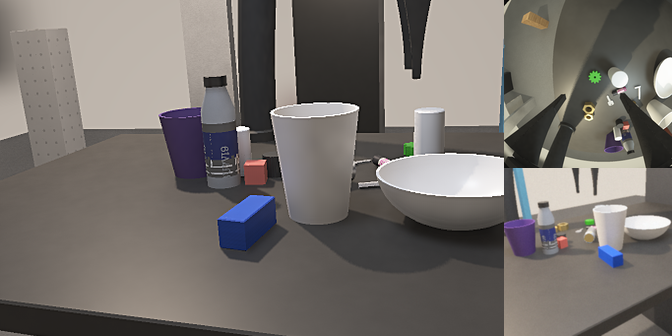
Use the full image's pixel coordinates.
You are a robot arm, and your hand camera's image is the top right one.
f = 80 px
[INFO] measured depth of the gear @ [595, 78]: 23 centimetres
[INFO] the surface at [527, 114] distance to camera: 176 centimetres
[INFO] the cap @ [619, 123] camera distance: 26 centimetres
